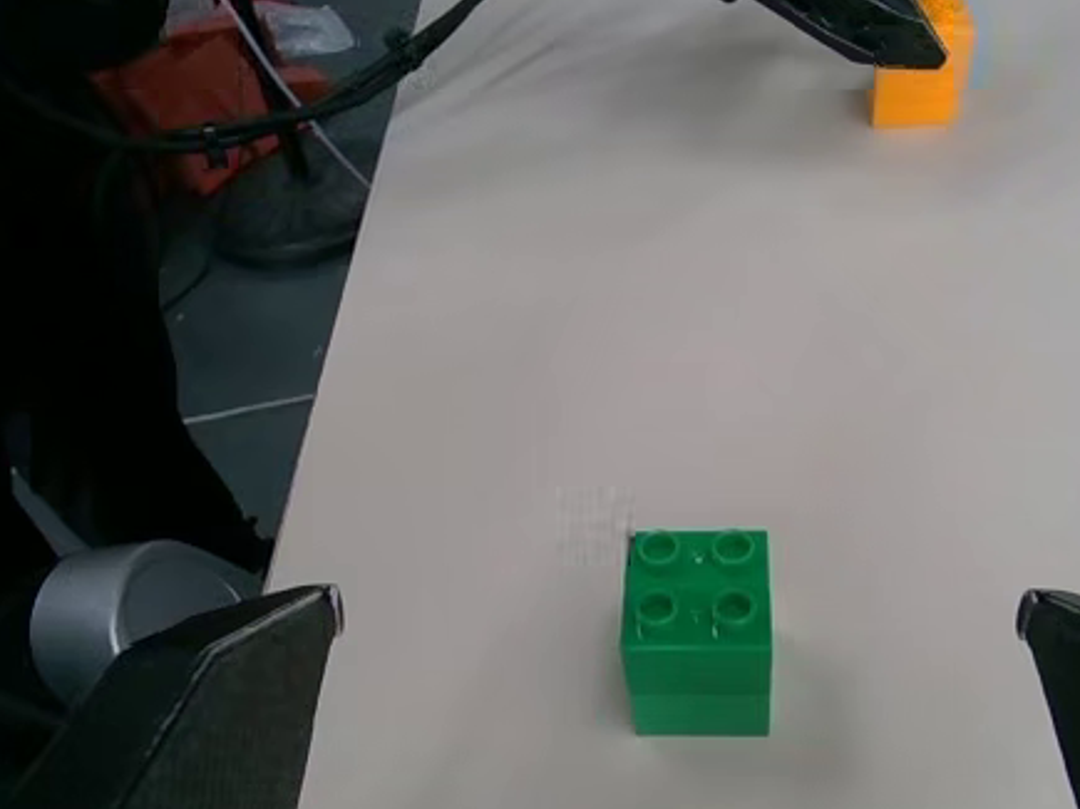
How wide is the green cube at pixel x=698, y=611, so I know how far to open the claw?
2.9 centimetres
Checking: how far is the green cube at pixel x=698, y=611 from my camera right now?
19.7 centimetres
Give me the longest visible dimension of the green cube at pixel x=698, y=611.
4.5 centimetres
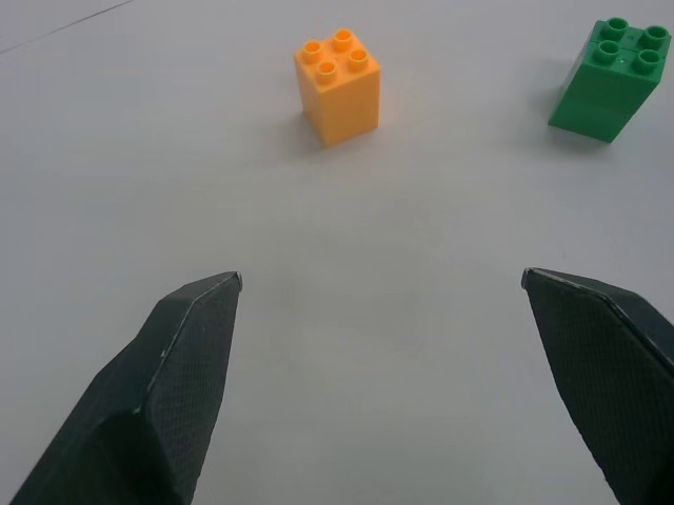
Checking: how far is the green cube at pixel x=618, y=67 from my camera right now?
17.0 centimetres
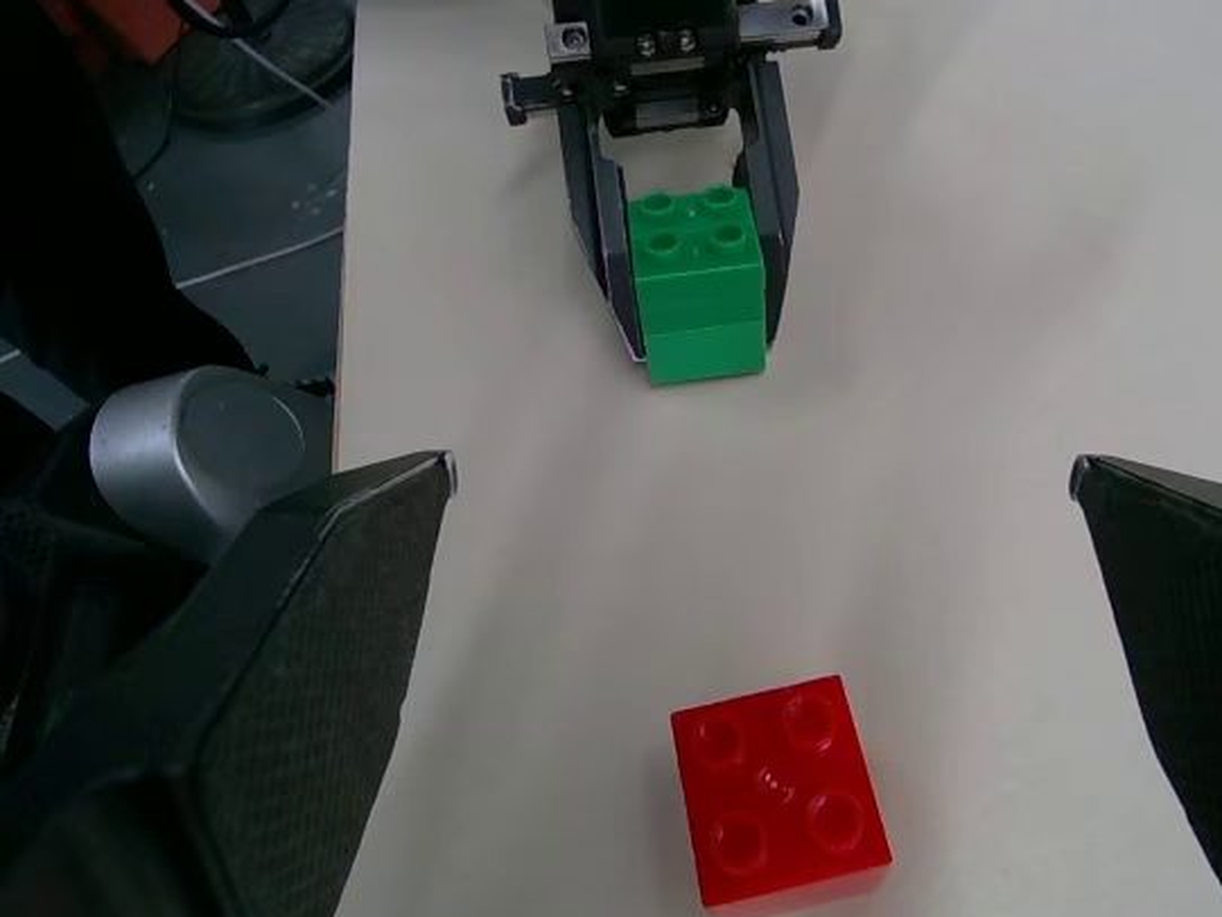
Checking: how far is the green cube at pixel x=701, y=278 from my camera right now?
20.8 centimetres
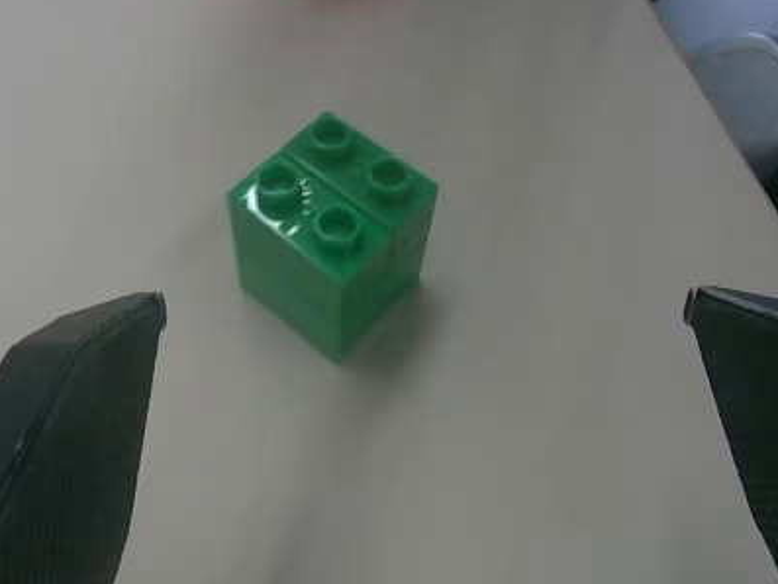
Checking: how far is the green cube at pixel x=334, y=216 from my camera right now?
15.3 centimetres
